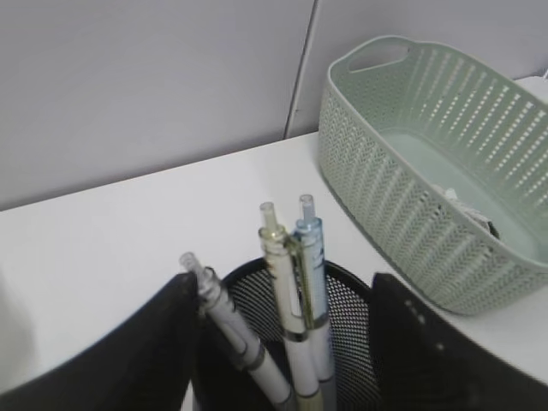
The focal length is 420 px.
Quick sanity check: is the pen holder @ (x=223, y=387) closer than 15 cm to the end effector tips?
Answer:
Yes.
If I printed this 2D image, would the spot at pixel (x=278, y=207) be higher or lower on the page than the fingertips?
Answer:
Higher.
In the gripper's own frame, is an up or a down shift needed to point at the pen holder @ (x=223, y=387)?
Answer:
Down.
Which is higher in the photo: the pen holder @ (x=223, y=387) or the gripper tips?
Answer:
The gripper tips.
